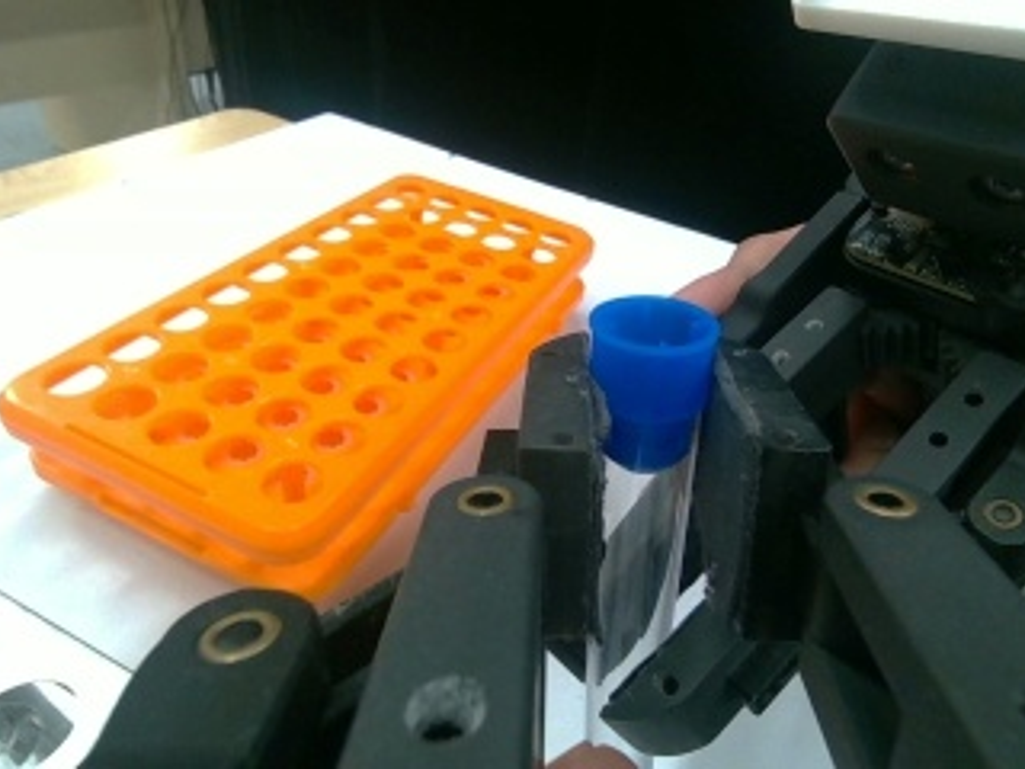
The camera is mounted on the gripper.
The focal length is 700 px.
Distance (the desk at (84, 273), the orange rack at (293, 386)): 0.20 metres.
longest side of the orange rack: 0.22 metres.
closest to lens, the desk or the orange rack: The orange rack.
